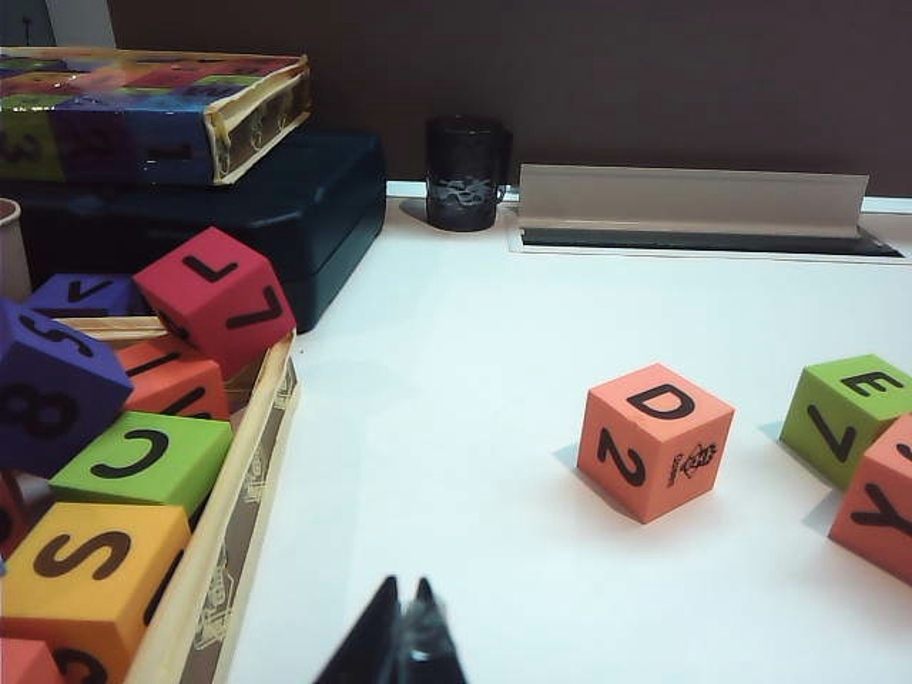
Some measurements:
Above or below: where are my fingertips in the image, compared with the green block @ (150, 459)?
Below.
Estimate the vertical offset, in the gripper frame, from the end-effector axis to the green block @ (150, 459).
Down 91 mm.
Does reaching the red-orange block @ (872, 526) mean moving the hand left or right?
Right.
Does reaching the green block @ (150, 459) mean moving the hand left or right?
Left.
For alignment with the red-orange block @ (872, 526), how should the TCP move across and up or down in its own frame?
Right 190 mm / down 135 mm.
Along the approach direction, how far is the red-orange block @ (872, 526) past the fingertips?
154 mm.
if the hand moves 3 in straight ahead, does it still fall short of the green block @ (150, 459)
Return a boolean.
True
